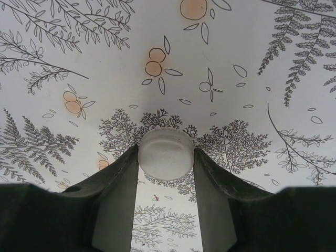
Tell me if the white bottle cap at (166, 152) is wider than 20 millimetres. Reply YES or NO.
YES

